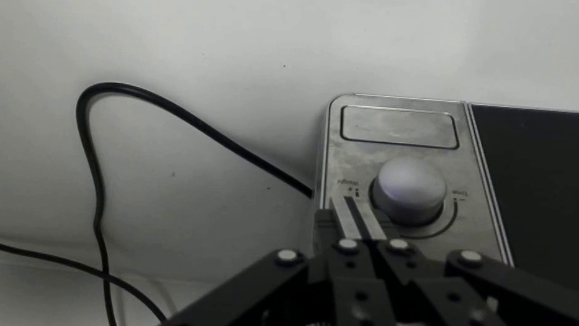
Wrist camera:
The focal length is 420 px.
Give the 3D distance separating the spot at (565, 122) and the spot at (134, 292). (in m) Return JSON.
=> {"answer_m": 0.415}
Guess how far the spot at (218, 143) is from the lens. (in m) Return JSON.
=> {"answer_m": 0.313}
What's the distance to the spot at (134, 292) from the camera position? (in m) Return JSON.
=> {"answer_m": 0.451}
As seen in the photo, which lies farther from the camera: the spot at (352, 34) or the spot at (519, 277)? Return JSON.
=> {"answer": "spot at (352, 34)"}
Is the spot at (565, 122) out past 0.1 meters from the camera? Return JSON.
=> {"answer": true}
